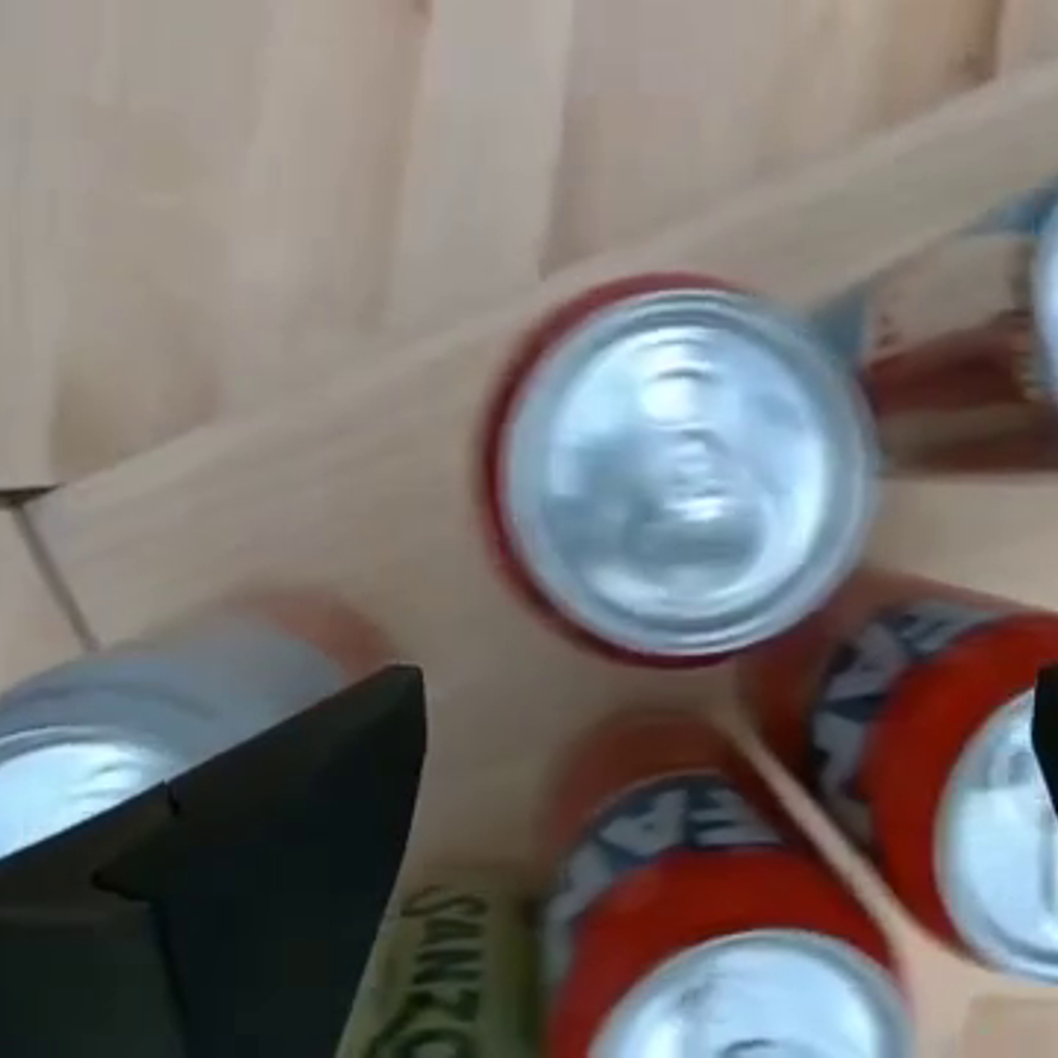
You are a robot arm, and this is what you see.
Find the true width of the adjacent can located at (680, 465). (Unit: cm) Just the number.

5.8

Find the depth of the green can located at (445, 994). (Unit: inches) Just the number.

8.0

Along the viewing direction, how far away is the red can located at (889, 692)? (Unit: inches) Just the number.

6.8

